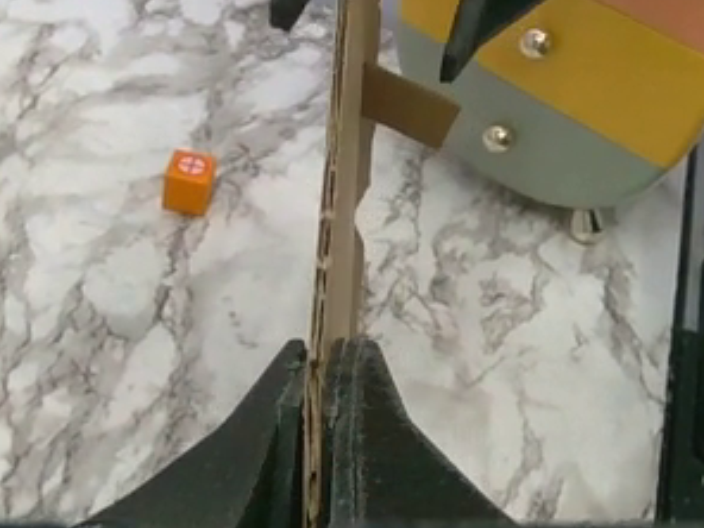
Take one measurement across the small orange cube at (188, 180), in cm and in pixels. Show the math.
Physical size: about 3.8 cm
Edges: (185, 212), (192, 153)
Size in pixels = sqrt((192 - 185)^2 + (212 - 153)^2) = 59 px
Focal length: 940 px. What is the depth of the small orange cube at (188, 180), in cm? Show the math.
Depth = focal length * physical size / size in pixels = 940 * 3.8 / 59 = 60.5 cm
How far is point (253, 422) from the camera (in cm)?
10.6
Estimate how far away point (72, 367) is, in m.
0.50
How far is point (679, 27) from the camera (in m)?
0.55
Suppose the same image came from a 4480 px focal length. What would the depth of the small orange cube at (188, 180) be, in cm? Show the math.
Depth = focal length * physical size / size in pixels = 4480 * 3.8 / 59 = 288.5 cm
